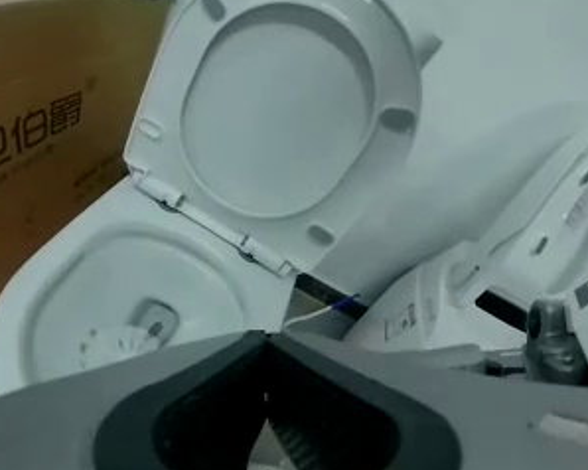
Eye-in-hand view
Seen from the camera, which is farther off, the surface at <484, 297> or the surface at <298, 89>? the surface at <484, 297>
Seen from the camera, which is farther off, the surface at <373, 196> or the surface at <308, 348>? the surface at <373, 196>
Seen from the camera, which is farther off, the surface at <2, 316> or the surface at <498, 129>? the surface at <498, 129>
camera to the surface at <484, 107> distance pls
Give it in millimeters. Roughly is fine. 572mm
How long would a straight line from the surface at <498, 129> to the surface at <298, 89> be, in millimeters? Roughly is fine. 531mm
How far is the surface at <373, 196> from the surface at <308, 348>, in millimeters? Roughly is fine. 333mm
